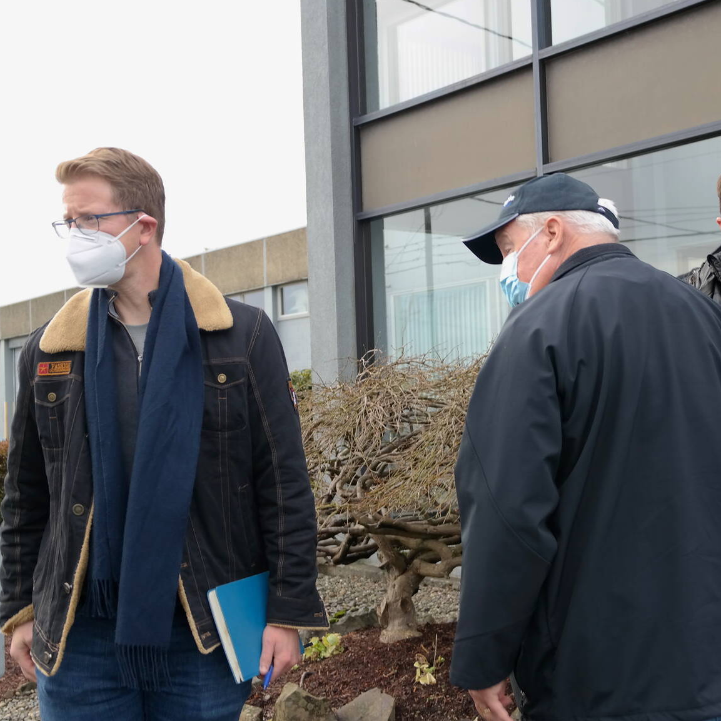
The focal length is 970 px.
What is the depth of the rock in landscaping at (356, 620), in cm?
622.7
